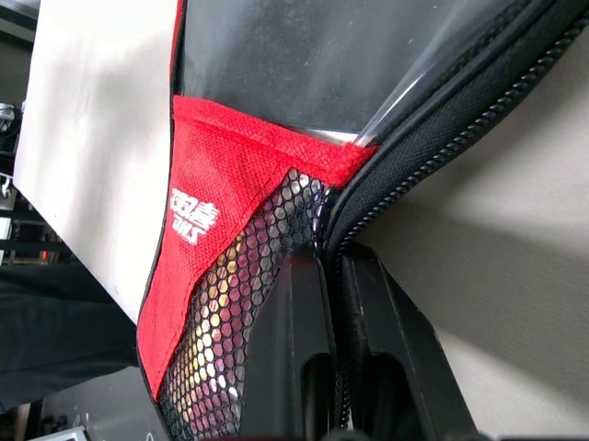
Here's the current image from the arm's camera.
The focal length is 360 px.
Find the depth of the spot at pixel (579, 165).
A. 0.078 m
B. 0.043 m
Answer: A
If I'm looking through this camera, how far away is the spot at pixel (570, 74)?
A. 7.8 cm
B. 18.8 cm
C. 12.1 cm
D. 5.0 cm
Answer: A
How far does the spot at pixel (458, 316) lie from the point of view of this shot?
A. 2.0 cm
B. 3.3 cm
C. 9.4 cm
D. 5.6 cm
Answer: C
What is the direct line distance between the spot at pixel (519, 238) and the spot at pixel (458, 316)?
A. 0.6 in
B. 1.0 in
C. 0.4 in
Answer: B
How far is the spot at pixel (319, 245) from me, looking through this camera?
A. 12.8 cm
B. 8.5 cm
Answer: B
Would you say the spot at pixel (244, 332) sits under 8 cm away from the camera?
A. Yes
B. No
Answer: B
